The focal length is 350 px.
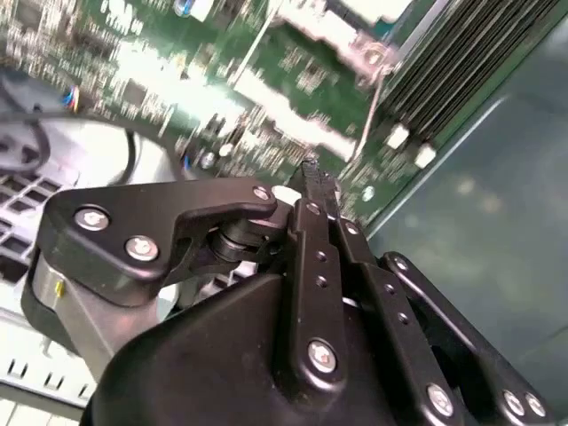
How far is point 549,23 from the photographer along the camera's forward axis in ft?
0.598

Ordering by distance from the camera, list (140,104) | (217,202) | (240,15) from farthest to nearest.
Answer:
(140,104), (240,15), (217,202)

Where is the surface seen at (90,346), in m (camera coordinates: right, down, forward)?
(-0.036, 0.025, 0.065)

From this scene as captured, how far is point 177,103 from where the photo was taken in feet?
0.672

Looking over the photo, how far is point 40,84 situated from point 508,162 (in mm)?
259

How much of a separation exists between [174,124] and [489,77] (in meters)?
0.183

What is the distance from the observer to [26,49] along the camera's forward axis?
0.189 m

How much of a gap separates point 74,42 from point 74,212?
0.165 m

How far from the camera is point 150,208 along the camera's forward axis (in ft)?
0.270

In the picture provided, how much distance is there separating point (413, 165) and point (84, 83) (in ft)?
0.661

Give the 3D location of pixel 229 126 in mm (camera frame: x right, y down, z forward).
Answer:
(-32, -51, 212)

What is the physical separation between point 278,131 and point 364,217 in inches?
3.37

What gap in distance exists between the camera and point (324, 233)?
0.357ft

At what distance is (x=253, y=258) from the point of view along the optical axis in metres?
0.114

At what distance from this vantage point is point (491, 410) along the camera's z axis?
77mm

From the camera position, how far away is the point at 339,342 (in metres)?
0.067

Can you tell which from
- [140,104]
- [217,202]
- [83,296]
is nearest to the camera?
[83,296]

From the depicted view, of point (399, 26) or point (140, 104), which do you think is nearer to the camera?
point (399, 26)

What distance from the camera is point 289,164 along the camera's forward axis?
0.738 feet

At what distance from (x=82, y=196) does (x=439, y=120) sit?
19.7cm

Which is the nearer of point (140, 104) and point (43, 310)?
point (43, 310)

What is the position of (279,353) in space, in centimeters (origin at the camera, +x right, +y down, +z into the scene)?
(-0.1, 2.6, 6.4)

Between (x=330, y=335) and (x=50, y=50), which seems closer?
(x=330, y=335)
